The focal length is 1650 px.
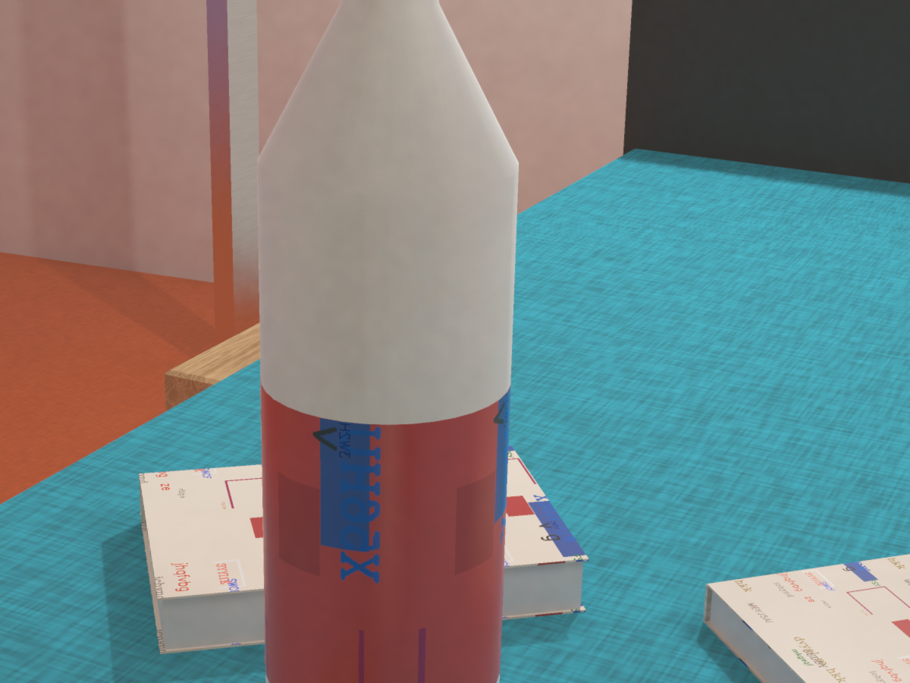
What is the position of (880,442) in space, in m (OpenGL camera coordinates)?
(0.241, -0.057, -0.937)

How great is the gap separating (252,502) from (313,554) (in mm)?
222

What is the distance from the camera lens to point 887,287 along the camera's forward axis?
1.212m

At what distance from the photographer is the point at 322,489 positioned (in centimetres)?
55.4

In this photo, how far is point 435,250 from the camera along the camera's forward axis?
1.723 feet

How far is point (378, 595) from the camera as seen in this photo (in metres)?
0.563

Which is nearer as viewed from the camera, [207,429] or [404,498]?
[404,498]

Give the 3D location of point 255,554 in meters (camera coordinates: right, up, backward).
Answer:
(-0.088, -0.094, -0.732)

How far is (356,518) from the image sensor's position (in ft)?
1.817

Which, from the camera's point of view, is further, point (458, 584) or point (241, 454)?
point (241, 454)

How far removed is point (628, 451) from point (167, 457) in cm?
25.2

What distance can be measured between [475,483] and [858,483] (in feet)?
1.258

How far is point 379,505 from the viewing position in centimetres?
55.1

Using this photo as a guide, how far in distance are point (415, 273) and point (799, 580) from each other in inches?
11.71

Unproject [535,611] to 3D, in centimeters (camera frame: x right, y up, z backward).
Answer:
(3.6, -12.1, -74.0)

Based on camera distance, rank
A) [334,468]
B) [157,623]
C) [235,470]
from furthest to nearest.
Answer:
[235,470] → [157,623] → [334,468]

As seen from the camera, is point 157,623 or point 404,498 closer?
point 404,498

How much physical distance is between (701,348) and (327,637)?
0.555 metres

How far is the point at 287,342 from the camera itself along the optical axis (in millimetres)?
546

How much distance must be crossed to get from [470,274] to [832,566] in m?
0.298

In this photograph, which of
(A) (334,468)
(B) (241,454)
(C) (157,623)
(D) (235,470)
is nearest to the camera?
(A) (334,468)

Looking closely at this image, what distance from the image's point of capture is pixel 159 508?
773 millimetres

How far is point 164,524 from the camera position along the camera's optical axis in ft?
2.487
